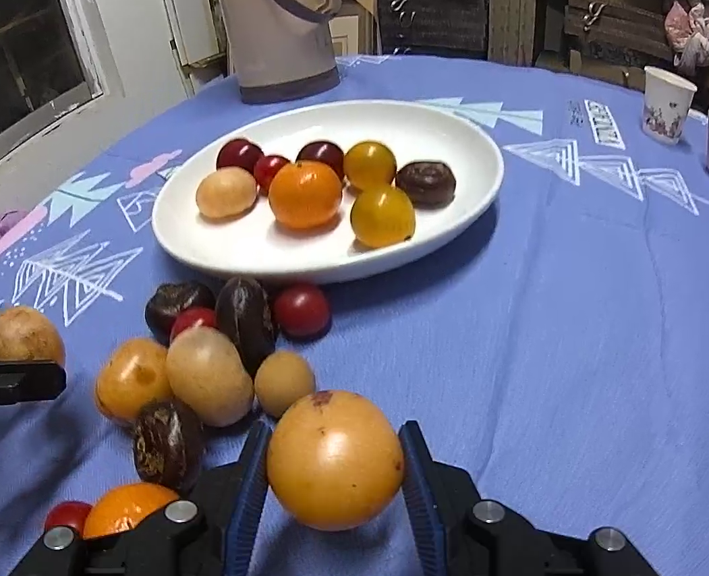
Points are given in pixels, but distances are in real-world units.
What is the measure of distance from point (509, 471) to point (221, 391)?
0.400 feet

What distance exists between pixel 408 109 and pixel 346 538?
1.133 ft

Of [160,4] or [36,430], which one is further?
[160,4]

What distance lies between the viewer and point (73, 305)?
0.856ft

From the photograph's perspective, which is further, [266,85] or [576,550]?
[266,85]

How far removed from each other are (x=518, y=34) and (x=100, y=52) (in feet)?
4.774

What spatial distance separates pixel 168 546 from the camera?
57 mm

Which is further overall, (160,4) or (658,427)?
(160,4)

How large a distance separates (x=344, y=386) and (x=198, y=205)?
0.618 feet

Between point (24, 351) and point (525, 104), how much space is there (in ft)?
1.805

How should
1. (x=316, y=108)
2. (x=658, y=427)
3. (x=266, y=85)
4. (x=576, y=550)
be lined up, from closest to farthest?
1. (x=576, y=550)
2. (x=658, y=427)
3. (x=316, y=108)
4. (x=266, y=85)

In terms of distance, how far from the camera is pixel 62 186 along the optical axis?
432 millimetres

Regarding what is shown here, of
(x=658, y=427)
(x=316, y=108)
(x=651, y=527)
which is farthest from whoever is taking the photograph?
(x=316, y=108)

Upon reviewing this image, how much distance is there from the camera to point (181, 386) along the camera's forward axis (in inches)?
6.22

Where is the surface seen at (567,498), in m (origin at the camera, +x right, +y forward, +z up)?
(0.087, 0.134, -0.081)

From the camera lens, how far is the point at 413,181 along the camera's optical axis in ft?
0.879

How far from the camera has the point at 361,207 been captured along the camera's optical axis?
229 mm

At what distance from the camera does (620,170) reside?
324mm

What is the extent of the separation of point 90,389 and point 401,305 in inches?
7.34

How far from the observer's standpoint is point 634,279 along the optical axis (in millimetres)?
219

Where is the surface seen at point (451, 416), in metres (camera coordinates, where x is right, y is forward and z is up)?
(0.043, 0.170, -0.055)

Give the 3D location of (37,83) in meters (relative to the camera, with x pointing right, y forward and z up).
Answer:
(-1.077, 0.999, 0.759)

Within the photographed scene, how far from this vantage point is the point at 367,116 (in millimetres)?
375
